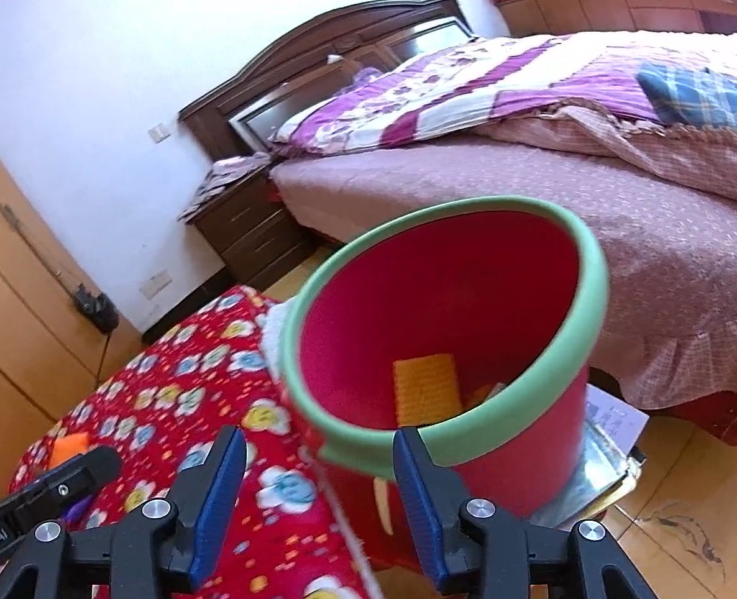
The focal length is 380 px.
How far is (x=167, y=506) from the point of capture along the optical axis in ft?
0.219

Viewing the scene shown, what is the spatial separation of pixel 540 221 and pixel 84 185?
2069mm

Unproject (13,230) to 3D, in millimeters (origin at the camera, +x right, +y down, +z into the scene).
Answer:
(-1442, -340, 1059)

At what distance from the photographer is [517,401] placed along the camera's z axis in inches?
6.64

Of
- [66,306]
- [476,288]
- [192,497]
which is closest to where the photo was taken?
[192,497]

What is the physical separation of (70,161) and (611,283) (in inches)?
86.30

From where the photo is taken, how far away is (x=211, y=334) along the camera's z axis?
419mm

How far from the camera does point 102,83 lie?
4.575 ft

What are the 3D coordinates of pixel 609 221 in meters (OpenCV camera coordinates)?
(0.325, -0.110, 0.433)

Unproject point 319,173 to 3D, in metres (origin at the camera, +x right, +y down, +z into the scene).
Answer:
(-0.162, -0.437, 1.271)

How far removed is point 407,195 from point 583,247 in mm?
656

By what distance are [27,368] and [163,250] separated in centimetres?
116.6

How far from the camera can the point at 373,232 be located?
0.361 metres

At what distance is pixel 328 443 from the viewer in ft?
0.732

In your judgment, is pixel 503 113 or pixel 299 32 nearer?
pixel 503 113

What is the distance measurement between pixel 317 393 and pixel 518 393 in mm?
155

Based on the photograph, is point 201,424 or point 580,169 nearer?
point 201,424

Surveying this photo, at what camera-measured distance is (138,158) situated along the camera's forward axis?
162.2 centimetres

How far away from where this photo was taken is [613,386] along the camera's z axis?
55.1 cm

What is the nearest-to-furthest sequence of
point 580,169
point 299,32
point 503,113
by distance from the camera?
point 580,169 → point 503,113 → point 299,32

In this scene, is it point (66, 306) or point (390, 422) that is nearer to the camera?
point (390, 422)

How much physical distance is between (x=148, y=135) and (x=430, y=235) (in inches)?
74.37

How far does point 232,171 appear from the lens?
5.492 ft
